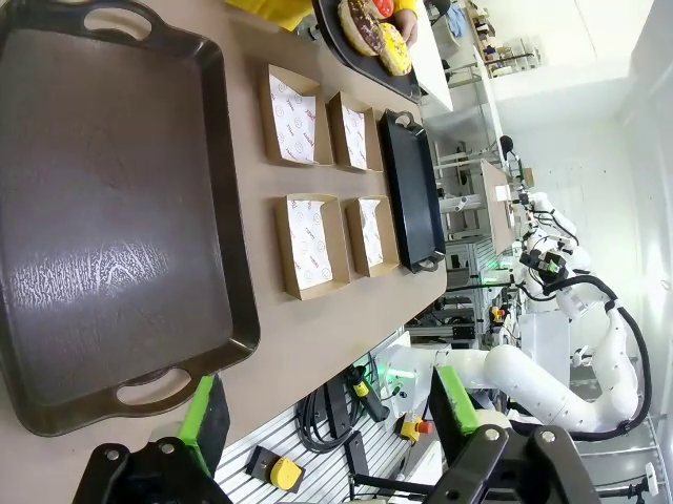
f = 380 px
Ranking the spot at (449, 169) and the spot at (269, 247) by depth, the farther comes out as the spot at (449, 169).
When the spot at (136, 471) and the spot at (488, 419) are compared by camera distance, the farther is the spot at (488, 419).
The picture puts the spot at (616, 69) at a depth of 2.669 metres.
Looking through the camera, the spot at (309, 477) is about 0.727 metres away.
